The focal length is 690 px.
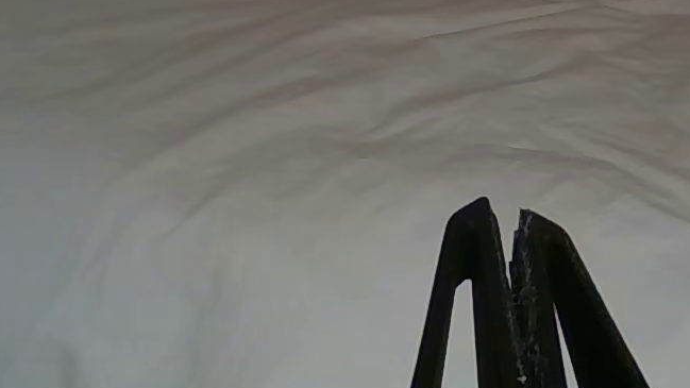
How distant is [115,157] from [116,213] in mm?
44

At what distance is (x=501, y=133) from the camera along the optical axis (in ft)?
1.57

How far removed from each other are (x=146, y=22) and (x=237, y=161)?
20.5cm

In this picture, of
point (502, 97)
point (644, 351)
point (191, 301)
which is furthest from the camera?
point (502, 97)

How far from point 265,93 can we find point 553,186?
225mm

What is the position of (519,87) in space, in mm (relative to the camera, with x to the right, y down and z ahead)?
(135, -82, 525)

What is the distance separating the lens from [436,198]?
42.8 centimetres

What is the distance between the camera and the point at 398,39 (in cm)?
59.5

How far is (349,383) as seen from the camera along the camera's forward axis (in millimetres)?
394

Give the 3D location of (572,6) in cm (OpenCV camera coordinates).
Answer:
(21.8, -17.9, 64.8)

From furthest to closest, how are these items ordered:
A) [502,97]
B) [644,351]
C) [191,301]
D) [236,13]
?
[236,13], [502,97], [191,301], [644,351]

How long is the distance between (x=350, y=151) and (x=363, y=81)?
0.09 meters

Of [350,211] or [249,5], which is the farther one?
[249,5]

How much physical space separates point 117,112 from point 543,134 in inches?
11.51

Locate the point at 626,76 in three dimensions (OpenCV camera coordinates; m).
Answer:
(0.227, -0.096, 0.536)

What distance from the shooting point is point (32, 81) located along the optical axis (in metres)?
0.53

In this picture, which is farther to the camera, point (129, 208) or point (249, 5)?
point (249, 5)

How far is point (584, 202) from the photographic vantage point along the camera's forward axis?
1.365 ft

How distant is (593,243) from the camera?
398 mm

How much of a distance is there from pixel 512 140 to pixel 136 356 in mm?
277

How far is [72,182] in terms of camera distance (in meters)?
0.46

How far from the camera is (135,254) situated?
0.43m

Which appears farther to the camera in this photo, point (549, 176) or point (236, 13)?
point (236, 13)
